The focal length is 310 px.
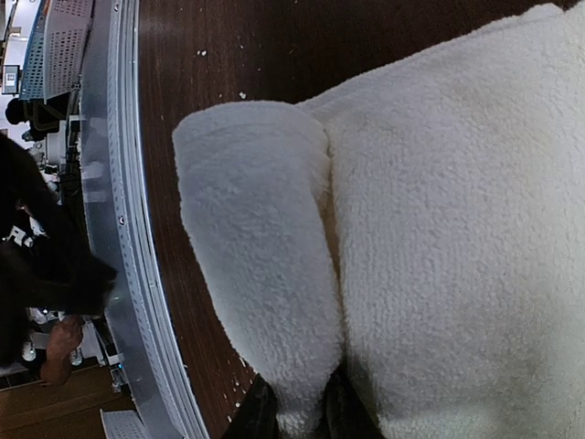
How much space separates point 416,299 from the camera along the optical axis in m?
0.068

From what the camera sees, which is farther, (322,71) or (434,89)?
(322,71)

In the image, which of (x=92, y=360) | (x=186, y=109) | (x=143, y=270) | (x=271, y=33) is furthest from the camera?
(x=92, y=360)

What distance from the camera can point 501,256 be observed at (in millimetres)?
58

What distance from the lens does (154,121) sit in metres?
0.213

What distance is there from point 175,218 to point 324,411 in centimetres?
16.5

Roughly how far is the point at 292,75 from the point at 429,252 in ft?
0.263

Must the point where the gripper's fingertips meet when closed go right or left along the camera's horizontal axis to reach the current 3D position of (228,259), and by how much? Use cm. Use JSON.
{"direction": "left", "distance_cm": 1.9}

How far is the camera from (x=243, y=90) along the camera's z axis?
5.09 inches

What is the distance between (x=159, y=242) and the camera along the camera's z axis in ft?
0.762

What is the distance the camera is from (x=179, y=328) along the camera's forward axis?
23.1 centimetres

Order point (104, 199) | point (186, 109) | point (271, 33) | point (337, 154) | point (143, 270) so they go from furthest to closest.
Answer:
point (104, 199)
point (143, 270)
point (186, 109)
point (271, 33)
point (337, 154)

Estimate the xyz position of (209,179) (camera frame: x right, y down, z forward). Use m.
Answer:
(-0.021, -0.009, 0.074)

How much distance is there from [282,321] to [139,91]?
0.840ft

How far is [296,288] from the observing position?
0.242 ft

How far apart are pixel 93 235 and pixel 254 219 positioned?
62.8 centimetres

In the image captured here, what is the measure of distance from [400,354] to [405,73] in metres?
0.073

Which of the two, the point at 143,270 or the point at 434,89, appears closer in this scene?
the point at 434,89

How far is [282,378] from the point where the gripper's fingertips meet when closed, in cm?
2.4

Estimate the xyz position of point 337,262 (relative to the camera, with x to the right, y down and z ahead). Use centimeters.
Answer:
(1.0, 1.1, 7.9)

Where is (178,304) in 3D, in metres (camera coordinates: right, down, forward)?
(-0.091, 0.066, 0.221)

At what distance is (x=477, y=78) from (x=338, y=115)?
41mm

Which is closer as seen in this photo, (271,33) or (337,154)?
(337,154)

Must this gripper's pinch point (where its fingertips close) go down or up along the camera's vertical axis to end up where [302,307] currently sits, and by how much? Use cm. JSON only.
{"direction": "up", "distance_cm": 3.3}

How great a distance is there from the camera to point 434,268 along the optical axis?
0.067 m

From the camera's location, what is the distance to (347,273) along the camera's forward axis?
0.077 meters

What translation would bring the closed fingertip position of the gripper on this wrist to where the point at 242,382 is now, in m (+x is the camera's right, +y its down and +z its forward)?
(-0.035, 0.045, 0.076)
